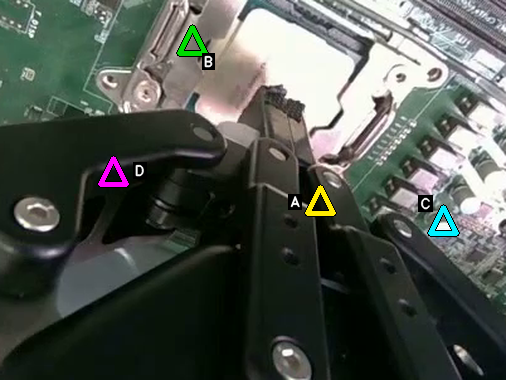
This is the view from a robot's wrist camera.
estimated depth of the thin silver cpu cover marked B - 15 cm
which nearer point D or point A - point D
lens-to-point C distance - 20 cm
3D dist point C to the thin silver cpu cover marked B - 12 cm
